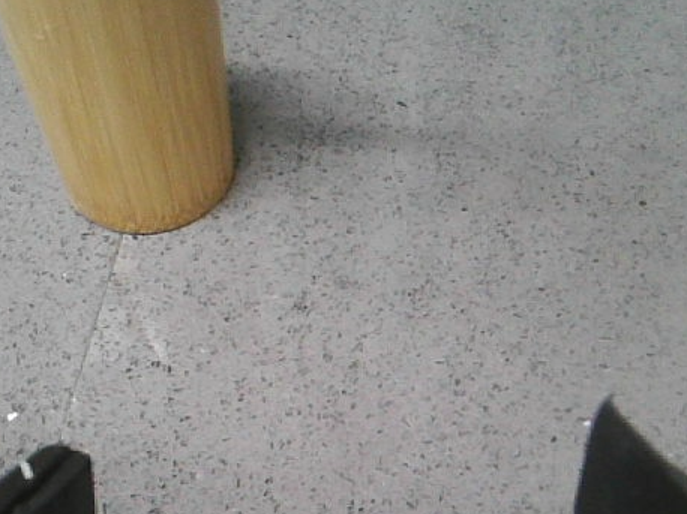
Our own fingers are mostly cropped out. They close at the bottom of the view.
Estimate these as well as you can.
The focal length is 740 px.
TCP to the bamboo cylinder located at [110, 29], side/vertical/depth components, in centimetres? 7.3 cm left, 6.5 cm up and 16.2 cm forward, relative to the hand.
